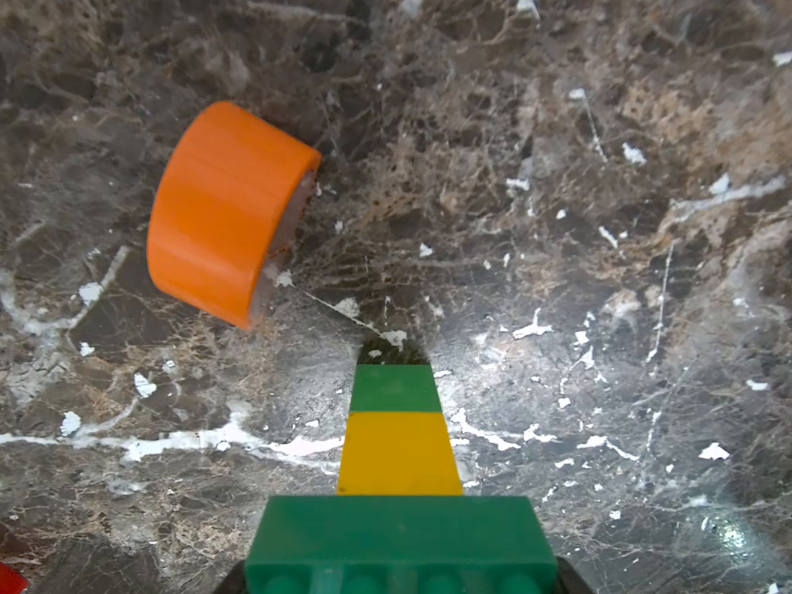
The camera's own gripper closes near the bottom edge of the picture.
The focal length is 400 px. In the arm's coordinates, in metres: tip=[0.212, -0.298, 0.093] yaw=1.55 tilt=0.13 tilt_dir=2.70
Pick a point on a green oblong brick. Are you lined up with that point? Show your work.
Green oblong brick: pixel (399, 389)
Where the gripper would land: (396, 582)
Gap right in the image ≈ 0.005 m
Gap up in the image ≈ 0.019 m
Image right, in the arm's axes = (cos(yaw), sin(yaw)) = (cos(1.55), sin(1.55)) = (0.021, 1.000)
Image up, in the arm's axes = (-sin(yaw), cos(yaw)) = (-1.000, 0.021)
Move = gap right · image right + gap up · image up = 0.005 · (0.021, 1.000) + 0.019 · (-1.000, 0.021) = (-0.019, 0.005) m
Target = tip + move = (0.212, -0.298) + (-0.019, 0.005) = (0.193, -0.293) m
Distance to move = √((-0.019)² + 0.005²) = 0.01965 m
Lined up (within 0.02 m)? 0.01965 < 0.02, so yes
